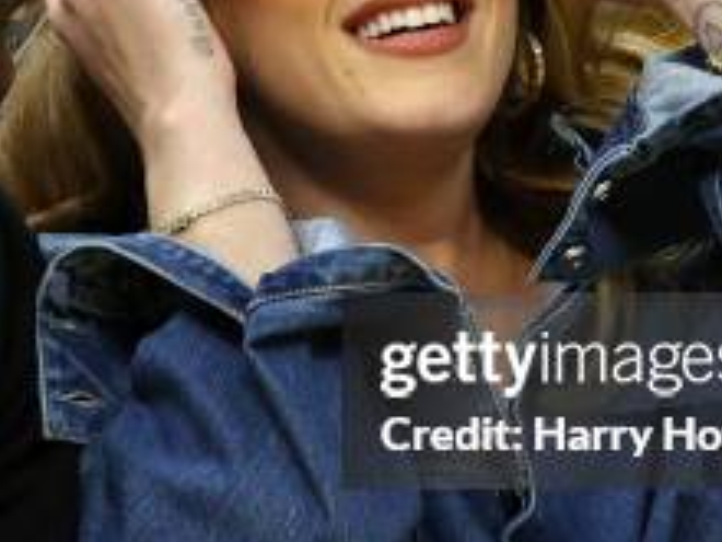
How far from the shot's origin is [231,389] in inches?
247

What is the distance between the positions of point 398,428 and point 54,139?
1.03m

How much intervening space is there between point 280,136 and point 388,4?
0.27 m

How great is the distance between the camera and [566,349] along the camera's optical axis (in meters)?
6.69

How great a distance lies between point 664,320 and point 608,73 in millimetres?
827

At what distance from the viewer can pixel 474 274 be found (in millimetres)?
7174

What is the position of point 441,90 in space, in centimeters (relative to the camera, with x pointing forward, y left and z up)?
(688, -7, 16)

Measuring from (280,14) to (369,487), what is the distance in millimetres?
945

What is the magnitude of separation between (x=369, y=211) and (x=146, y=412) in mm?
867

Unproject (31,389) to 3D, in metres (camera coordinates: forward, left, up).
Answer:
(6.18, 0.26, -0.09)

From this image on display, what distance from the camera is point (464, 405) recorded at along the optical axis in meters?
6.38

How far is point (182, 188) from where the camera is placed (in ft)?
21.7

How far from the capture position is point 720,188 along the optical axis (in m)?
6.53

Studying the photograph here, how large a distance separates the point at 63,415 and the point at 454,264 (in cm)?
101

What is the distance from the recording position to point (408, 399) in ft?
20.6

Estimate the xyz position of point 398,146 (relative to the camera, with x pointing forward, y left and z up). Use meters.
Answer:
(6.94, -0.03, 0.11)

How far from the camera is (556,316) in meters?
6.71

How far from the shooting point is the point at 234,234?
6.52 metres
